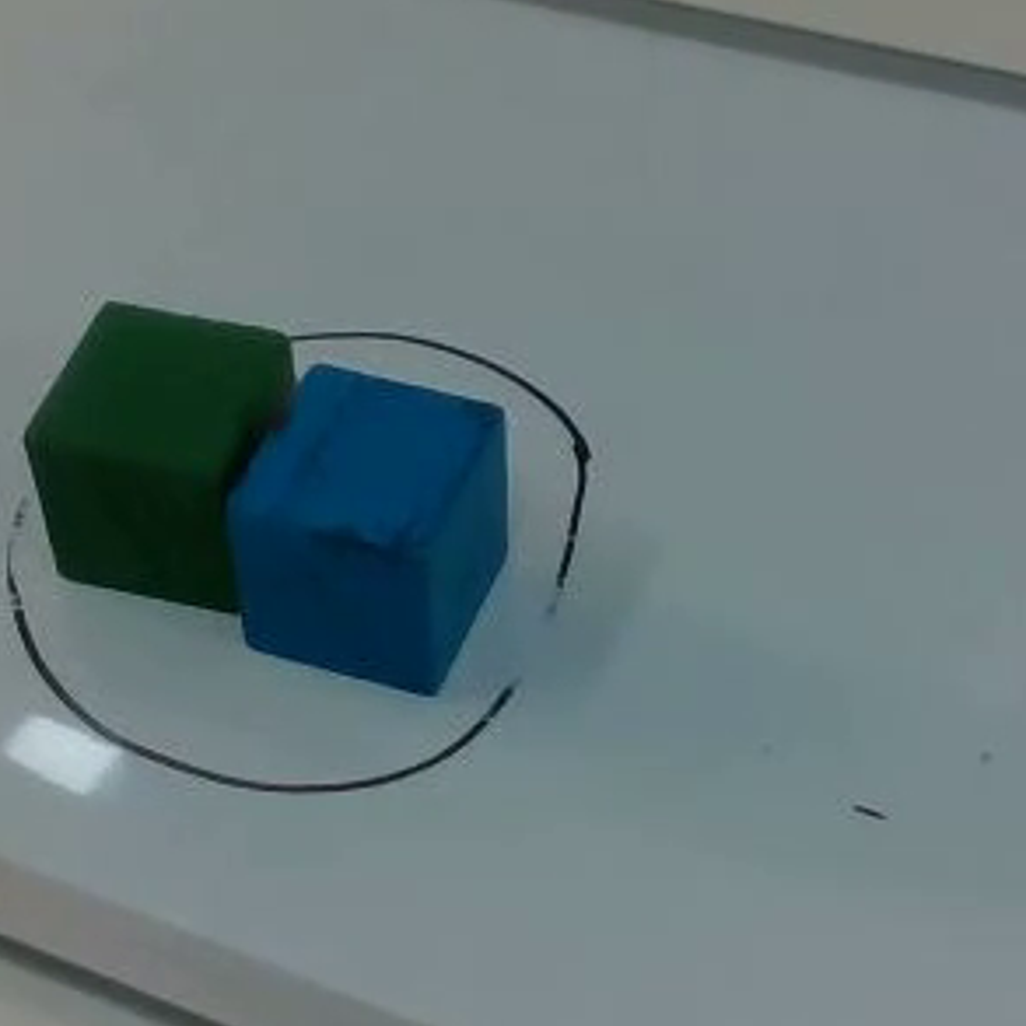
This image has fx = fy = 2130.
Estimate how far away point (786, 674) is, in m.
0.490
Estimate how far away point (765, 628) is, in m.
0.500
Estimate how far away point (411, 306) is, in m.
0.584
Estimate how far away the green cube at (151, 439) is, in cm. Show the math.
True span ≈ 6.5 cm
Endpoints: (115, 586), (182, 318)
Apparent span = √((182 - 115)² + (586 - 318)²) = 276 px
Distance = focal length × true span / apparent span = 2130 × 6.5 / 276 = 50.2 cm
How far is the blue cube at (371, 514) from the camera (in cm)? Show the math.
True span ≈ 6.7 cm
Endpoints: (330, 670), (405, 386)
Apparent span = √((405 - 330)² + (670 - 386)²) = 294 px
Distance = focal length × true span / apparent span = 2130 × 6.7 / 294 = 48.5 cm
